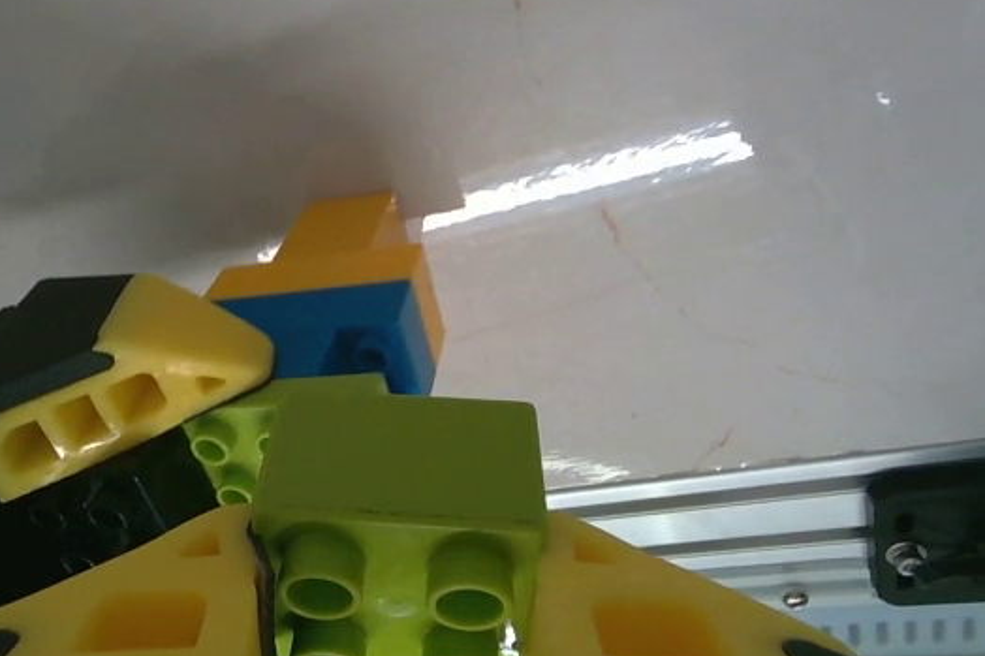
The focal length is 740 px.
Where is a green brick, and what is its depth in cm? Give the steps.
Position in the image: (401, 504)
Endpoints: (261, 536), (539, 553)
Size in pixels = sqrt((539 - 261)**2 + (553 - 536)**2) = 279 px
Real size ~ 3.1 cm
Depth = focal length * real size / size in pixels = 740 * 3.1 / 279 = 8.2 cm
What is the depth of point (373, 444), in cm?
8.4
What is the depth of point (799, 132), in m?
0.214
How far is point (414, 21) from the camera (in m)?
0.214
